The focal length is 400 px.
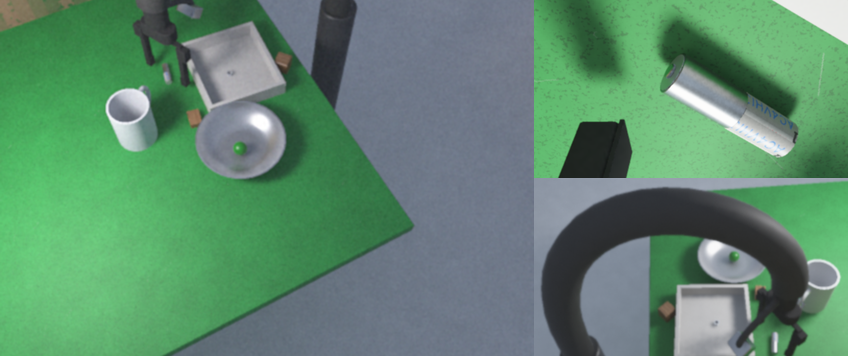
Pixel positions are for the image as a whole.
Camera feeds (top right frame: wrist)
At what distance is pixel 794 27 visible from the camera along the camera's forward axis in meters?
0.121

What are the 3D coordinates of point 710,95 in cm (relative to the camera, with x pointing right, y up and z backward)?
(0.6, -0.2, -12.5)

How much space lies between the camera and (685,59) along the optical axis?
0.404 ft

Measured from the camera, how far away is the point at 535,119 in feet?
0.512

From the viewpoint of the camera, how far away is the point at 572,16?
125 mm

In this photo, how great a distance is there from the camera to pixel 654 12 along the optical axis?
0.399 feet

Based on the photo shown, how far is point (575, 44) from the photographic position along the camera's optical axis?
0.132 m

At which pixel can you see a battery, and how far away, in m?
[728,105], 0.127 m

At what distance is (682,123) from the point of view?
0.152 meters

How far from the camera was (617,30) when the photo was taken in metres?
0.127
